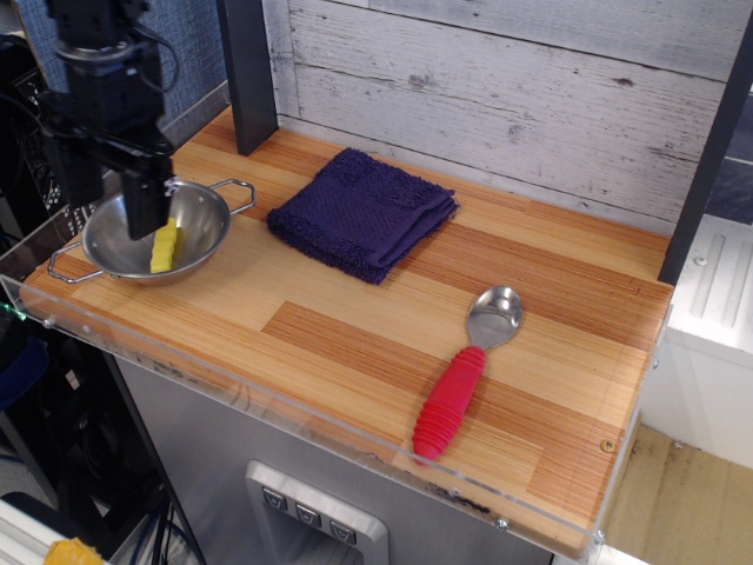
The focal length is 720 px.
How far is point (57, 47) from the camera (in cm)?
37.4
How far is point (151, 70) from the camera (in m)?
0.408
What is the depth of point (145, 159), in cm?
40.3
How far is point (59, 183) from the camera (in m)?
0.445
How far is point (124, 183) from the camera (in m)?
0.405
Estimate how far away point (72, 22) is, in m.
0.368
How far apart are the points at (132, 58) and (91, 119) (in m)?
0.041
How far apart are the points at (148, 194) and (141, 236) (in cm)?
3.0
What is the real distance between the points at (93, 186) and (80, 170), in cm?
1.7
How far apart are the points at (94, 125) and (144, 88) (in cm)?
3.5
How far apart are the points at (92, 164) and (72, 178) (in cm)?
1.6
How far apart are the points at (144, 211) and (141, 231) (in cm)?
1.6
